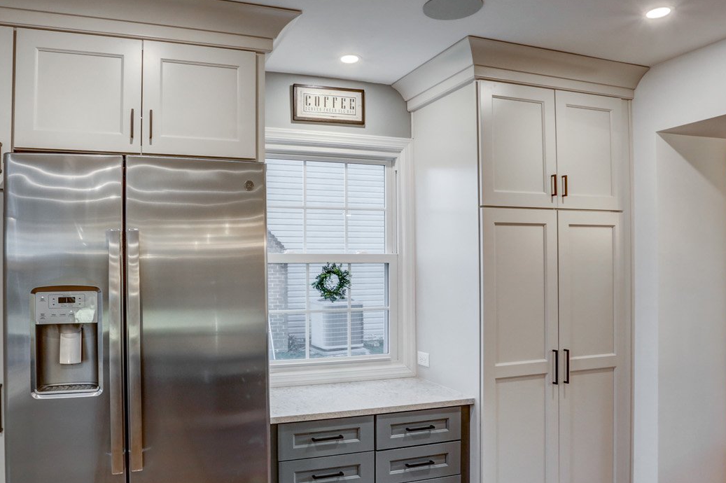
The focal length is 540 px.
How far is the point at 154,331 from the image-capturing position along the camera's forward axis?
1856 mm

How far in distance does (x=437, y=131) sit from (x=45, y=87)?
6.35 ft

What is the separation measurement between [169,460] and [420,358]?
169 centimetres

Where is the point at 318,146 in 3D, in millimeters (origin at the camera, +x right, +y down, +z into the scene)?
(-257, -530, 3047)

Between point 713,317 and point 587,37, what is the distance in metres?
1.67

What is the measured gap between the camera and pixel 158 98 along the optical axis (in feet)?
6.86

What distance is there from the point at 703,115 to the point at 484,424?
1.83 meters

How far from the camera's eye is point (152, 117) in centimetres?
208

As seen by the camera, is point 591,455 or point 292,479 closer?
point 292,479

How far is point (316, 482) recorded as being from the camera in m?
2.42

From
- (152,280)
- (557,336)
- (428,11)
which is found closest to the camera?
(152,280)

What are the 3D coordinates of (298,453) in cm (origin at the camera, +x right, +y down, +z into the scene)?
(-30, 96, 239)

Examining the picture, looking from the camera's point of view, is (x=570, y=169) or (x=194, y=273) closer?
(x=194, y=273)

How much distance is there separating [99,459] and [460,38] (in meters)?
2.36

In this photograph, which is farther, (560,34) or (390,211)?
(390,211)

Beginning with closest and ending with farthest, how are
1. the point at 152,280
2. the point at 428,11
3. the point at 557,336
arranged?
the point at 152,280
the point at 428,11
the point at 557,336

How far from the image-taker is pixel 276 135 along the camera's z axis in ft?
9.59

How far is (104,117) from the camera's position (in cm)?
201

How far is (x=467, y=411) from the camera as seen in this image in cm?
276

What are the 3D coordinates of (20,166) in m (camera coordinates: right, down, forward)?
(-1.16, -0.26, 1.73)

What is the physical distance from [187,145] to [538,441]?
2.22 meters

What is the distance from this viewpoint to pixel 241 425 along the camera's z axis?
1.96 m

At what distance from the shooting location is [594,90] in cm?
306
